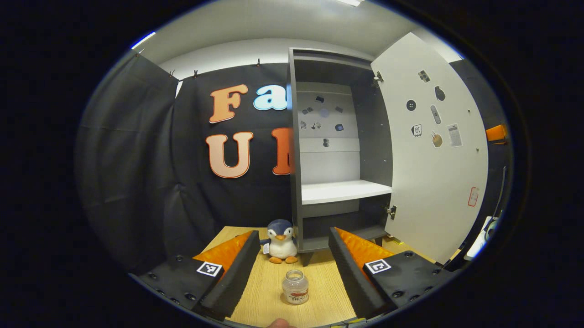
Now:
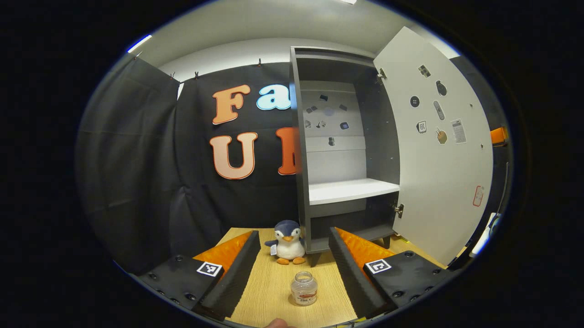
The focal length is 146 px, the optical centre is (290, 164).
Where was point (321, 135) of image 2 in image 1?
[316, 136]
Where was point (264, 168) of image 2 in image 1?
[259, 168]
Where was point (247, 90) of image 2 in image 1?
[245, 90]
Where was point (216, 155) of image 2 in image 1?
[211, 154]
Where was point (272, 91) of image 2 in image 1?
[269, 91]
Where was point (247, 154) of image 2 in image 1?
[243, 153]
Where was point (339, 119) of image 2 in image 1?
[334, 121]
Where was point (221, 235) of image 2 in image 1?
[215, 233]
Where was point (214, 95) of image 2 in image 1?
[212, 94]
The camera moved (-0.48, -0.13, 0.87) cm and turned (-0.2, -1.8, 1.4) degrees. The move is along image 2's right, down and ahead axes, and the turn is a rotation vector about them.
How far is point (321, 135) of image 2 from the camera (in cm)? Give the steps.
Same point in image 1: (316, 136)
Lens distortion: too large to triangulate
Estimated depth: about 68.3 cm
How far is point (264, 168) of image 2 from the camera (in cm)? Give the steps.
Same point in image 1: (259, 168)
Lens distortion: small
Without the rotation = (259, 168) rotated by (0.2, 1.8, -1.4) degrees = (264, 168)
Parallax in x = 264 - 264 = 0 px, too small to triangulate
Estimated depth: about 84.9 cm
